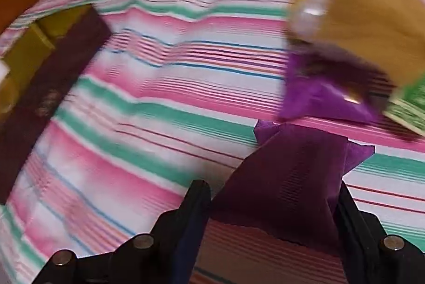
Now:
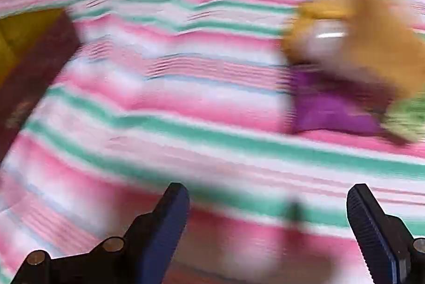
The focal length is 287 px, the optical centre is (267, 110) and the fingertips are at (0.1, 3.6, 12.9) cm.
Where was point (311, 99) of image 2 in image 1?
[300, 83]
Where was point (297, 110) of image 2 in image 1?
[285, 96]
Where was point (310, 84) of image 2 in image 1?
[300, 67]
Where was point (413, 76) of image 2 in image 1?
[409, 58]
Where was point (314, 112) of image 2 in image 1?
[302, 98]
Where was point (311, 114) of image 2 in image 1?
[298, 101]
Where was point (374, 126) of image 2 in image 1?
[374, 115]
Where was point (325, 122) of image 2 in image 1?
[311, 109]
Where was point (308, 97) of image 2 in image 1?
[297, 81]
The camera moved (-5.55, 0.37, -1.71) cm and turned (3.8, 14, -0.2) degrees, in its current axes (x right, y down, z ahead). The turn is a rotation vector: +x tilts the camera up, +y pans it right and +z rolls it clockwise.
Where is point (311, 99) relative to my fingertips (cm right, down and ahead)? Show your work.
Same point in image 1: (300, 83)
Lens distortion: small
With the camera's turn undone = (300, 83) rotated by (-3.8, -14, 0.2) degrees = (230, 102)
Shift in x = 230 - 311 = -81 px
Pixels from centre = 230 - 267 = -37 px
Depth = (focal length * move right - pixels from centre * move ahead) / shift = (287 * (-5.55) - (-37) * (-1.71)) / (-81) = (-1592.85 - 63.27) / (-81) = -1656.12 / (-81) = 20.4 cm
Right of the camera = (x - centre x) * depth / focal length = (311 - 267) * 20.4 / 287 = 3.1 cm
Down from the camera = (y - centre y) * depth / focal length = (99 - 110) * 20.4 / 287 = -0.8 cm
Offset = (right, down, depth) - fingertips = (3.1, -0.8, 20.4) - (0.1, 3.6, 12.9) = (3.0, -4.4, 7.5) cm
Is that point where the fingertips would close? no
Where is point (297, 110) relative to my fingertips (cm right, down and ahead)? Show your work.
Same point in image 1: (285, 96)
Lens distortion: small
With the camera's turn undone = (285, 96) rotated by (-3.8, -14, 0.2) degrees = (214, 115)
Shift in x = 214 - 297 = -83 px
Pixels from centre = 214 - 267 = -53 px
Depth = (focal length * move right - pixels from centre * move ahead) / shift = (287 * (-5.55) - (-53) * (-1.71)) / (-83) = (-1592.85 - 90.63) / (-83) = -1683.48 / (-83) = 20.3 cm
Right of the camera = (x - centre x) * depth / focal length = (297 - 267) * 20.3 / 287 = 2.1 cm
Down from the camera = (y - centre y) * depth / focal length = (110 - 110) * 20.3 / 287 = 0.0 cm
Offset = (right, down, depth) - fingertips = (2.1, 0.0, 20.3) - (0.1, 3.6, 12.9) = (2.0, -3.6, 7.4) cm
Is that point where the fingertips would close? no
